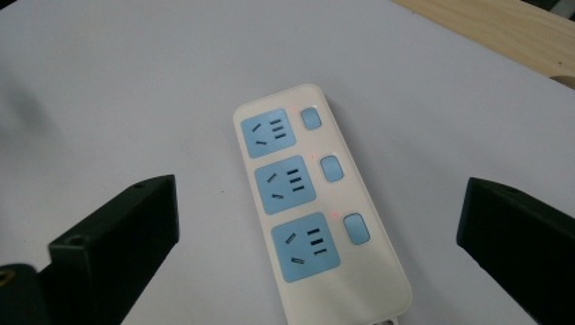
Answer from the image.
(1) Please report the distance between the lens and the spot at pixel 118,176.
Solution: Around 24.9 cm
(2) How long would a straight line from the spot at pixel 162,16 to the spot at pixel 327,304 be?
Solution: Around 33.5 cm
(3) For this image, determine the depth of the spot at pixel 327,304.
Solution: Around 16.1 cm
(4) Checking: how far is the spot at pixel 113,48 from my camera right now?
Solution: Around 31.8 cm
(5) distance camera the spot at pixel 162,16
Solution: Around 32.8 cm
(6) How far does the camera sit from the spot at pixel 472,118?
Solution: Around 22.4 cm
